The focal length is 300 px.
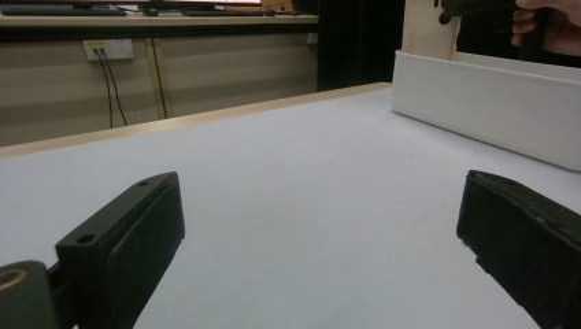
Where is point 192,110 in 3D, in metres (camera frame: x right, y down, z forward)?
(-0.511, -0.284, 1.544)

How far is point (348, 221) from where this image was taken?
250mm

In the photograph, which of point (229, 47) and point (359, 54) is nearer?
point (359, 54)

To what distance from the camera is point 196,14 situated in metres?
1.483

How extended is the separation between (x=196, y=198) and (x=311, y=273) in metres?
0.129

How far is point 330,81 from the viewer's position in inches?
58.63

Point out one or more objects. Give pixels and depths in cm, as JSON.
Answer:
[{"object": "bin wall", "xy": [493, 103], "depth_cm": 36.3}]

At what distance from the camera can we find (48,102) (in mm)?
1160

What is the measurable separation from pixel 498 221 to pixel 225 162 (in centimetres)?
28.2

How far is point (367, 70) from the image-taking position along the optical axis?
134.2 centimetres

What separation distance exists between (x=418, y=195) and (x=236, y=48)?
57.81 inches

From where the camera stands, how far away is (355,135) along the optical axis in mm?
406

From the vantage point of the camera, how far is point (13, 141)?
1147mm

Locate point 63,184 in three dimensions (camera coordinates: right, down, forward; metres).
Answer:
(-0.216, 0.018, 0.280)

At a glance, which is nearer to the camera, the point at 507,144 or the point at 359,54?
the point at 507,144

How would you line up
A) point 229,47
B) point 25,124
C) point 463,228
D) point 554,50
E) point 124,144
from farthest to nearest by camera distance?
point 229,47
point 25,124
point 554,50
point 124,144
point 463,228

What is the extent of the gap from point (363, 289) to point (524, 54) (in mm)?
432

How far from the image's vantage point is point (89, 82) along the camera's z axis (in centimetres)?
121.1
